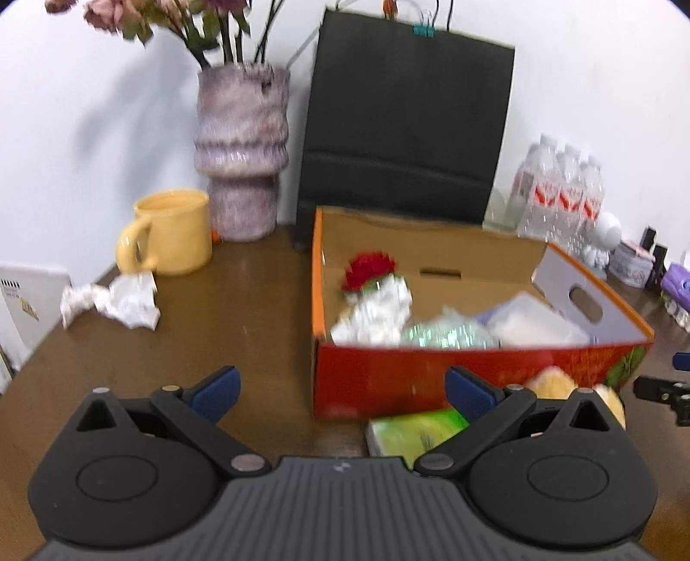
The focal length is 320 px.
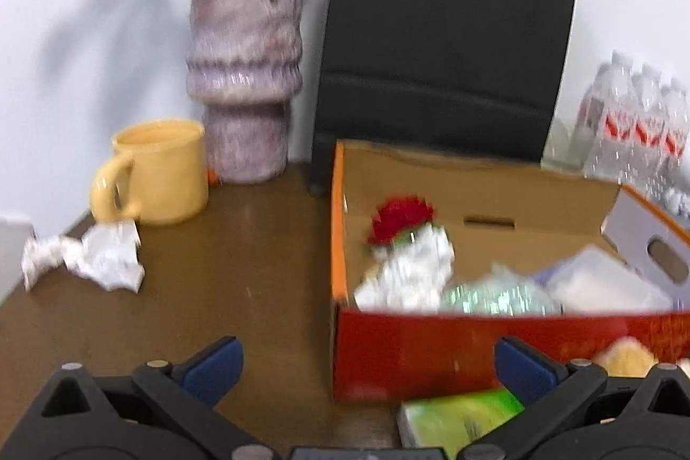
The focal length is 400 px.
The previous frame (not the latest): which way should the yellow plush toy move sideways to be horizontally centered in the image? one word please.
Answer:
Left.
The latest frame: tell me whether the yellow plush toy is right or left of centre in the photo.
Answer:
Right.
